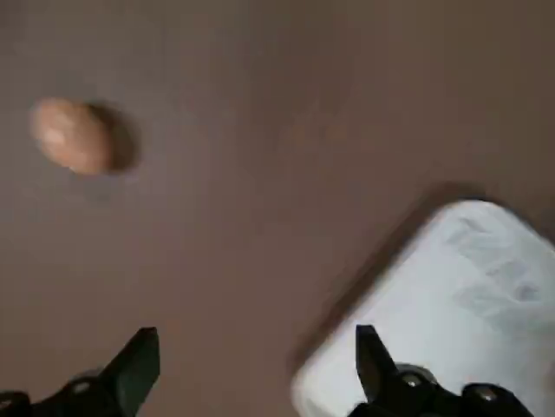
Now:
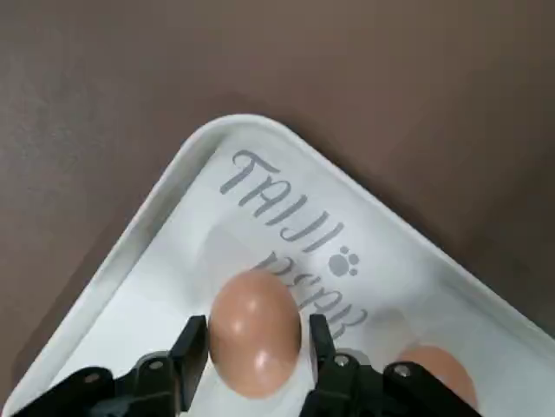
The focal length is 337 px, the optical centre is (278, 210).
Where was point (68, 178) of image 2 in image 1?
[355, 237]
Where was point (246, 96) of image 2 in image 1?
[475, 188]
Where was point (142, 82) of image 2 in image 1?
[409, 179]
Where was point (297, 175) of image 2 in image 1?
[508, 237]
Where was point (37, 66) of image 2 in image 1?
[346, 171]
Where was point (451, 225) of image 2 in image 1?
out of view
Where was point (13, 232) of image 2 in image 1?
[317, 269]
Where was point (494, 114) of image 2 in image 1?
out of view
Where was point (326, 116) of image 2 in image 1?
[527, 200]
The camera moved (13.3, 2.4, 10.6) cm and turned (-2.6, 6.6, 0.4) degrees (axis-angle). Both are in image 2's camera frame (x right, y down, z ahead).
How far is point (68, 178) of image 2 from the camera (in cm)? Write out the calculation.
Same point in image 1: (355, 237)
Lens distortion: small
Corrected for the turn = (355, 237) rotated by (2.6, -6.6, -0.4) degrees = (315, 221)
Disparity in x = 315 - 68 = 247 px
Pixels from centre = 315 - 278 = 37 px
Depth = (focal length × move right - pixels from centre × move ahead) / disparity = (337 × 13.3 - 37 × 10.6) / 247 = (4482.1 - 392.2) / 247 = 4089.9 / 247 = 16.6 cm
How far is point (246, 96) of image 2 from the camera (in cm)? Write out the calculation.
Same point in image 1: (475, 188)
Lens distortion: small
Corrected for the turn = (475, 188) rotated by (2.6, -6.6, -0.4) degrees = (426, 173)
Disparity in x = 426 - 246 = 180 px
Pixels from centre = 426 - 278 = 148 px
Depth = (focal length × move right - pixels from centre × move ahead) / disparity = (337 × 13.3 - 148 × 10.6) / 180 = (4482.1 - 1568.8) / 180 = 2913.3 / 180 = 16.2 cm
